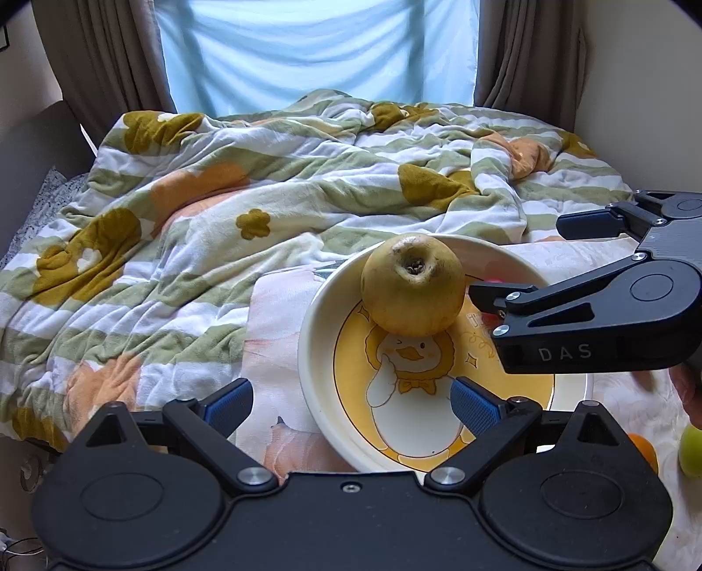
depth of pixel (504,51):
889 millimetres.
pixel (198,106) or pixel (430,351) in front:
Pixel (430,351).
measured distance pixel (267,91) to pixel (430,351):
1357 millimetres.
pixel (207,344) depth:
443 millimetres.
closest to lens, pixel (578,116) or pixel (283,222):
Pixel (283,222).
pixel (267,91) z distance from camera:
1121 millimetres.
